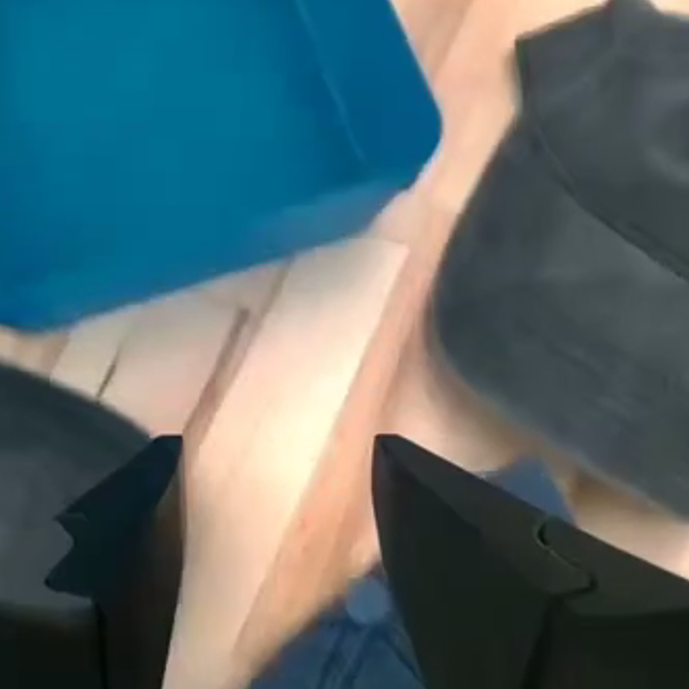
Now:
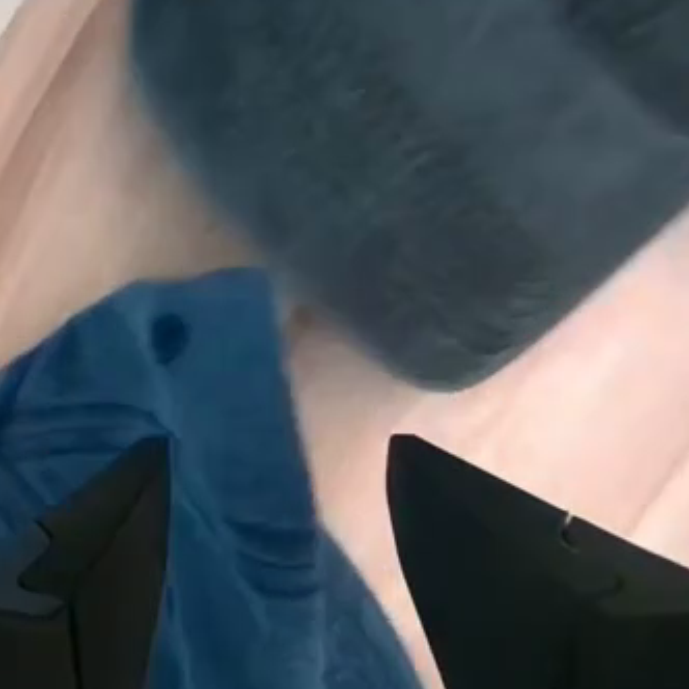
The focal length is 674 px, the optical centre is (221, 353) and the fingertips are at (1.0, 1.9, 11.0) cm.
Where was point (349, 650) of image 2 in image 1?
out of view
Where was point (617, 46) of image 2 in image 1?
out of view
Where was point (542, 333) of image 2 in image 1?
out of view
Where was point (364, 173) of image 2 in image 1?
[602, 389]
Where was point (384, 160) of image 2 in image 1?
[612, 381]
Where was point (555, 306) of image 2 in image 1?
out of view
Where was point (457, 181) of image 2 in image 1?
[661, 384]
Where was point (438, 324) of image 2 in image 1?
[683, 476]
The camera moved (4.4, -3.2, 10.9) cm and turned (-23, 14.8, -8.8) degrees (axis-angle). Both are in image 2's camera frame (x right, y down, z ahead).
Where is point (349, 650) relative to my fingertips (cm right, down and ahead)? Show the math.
In image 1: out of view, so can't triangulate
Depth by eye ≈ 18.9 cm
Right of the camera = (x - centre x) · depth / focal length = (349 - 221) · 18.9 / 674 = 3.6 cm
Down from the camera = (y - centre y) · depth / focal length = (650 - 353) · 18.9 / 674 = 8.3 cm
Offset = (right, down, depth) - fingertips = (3.6, 8.3, 18.9) - (1.0, 1.9, 11.0) = (2.6, 6.4, 7.9) cm
Is that point where the fingertips would close? no
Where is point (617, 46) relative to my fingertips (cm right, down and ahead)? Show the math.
In image 1: out of view, so can't triangulate
Depth by eye ≈ 12.6 cm
Right of the camera = (x - centre x) · depth / focal length = (617 - 221) · 12.6 / 674 = 7.4 cm
Down from the camera = (y - centre y) · depth / focal length = (46 - 353) · 12.6 / 674 = -5.7 cm
Offset = (right, down, depth) - fingertips = (7.4, -5.7, 12.6) - (1.0, 1.9, 11.0) = (6.4, -7.6, 1.6) cm
Is that point where the fingertips would close? no
